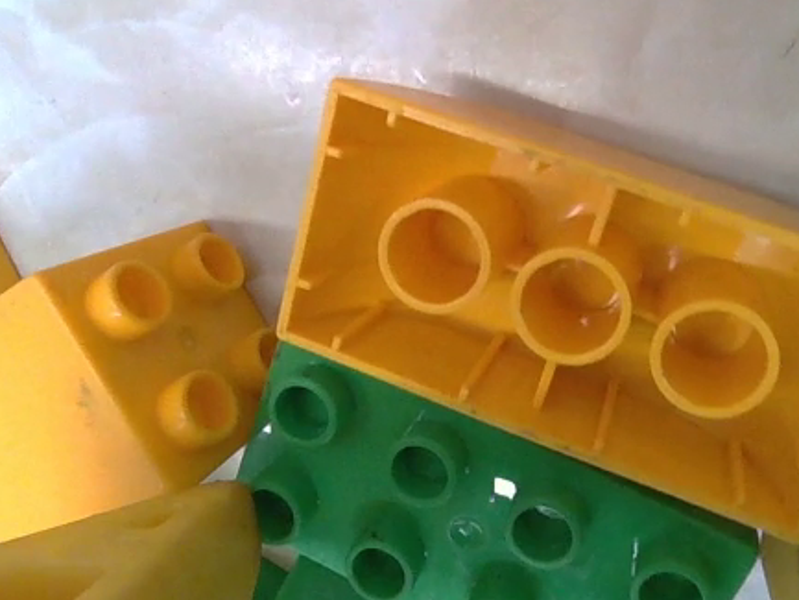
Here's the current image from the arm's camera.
With the yellow-orange brick at (x=598, y=300) as the reference, is the green studded brick at (x=488, y=521) down or up on screen? down
Assuming the camera doesn't move, which way should the yellow-orange brick at (x=598, y=300) be pushed sideways so it sits in the horizontal centre of the image? left
